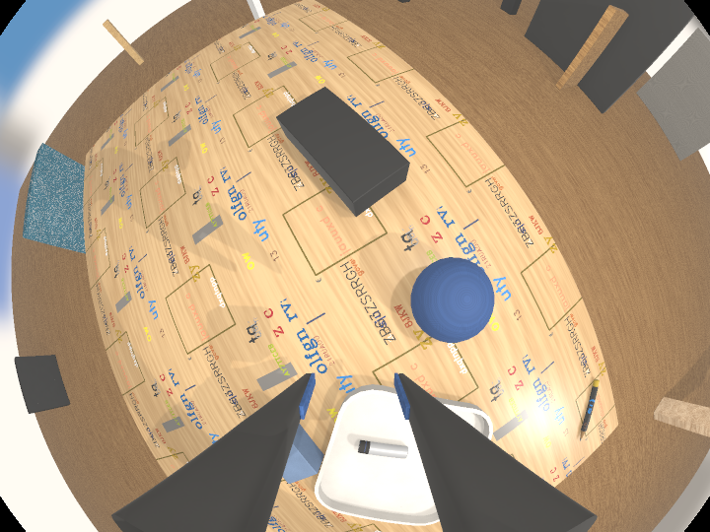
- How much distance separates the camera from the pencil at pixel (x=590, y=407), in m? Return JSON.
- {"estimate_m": 0.206}
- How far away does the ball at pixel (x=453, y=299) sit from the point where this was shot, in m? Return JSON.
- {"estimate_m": 0.180}
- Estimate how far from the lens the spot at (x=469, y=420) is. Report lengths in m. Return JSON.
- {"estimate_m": 0.226}
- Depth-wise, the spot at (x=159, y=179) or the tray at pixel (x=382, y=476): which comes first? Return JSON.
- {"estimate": "tray at pixel (x=382, y=476)"}
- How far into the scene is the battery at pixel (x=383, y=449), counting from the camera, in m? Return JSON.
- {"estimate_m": 0.217}
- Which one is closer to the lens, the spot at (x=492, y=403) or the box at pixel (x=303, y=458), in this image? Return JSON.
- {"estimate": "box at pixel (x=303, y=458)"}
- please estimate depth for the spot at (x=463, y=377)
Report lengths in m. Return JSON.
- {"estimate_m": 0.237}
